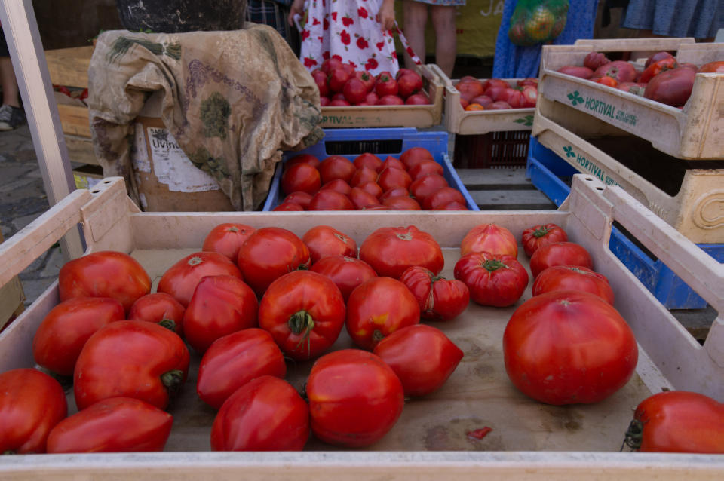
How far is the red tomato @ column 112, row 429 from me, looking through this camera? Roughly is fine. Don't use digits.
Twenty-one inches

In this picture, how far from the camera is the ripe tomato @ column 568, row 349? Roughly is fine. Don't use digits.
Twenty-three inches

Say the depth of the surface at column 388, row 325. Roughly is fine. Don't use digits.
Twenty-five inches

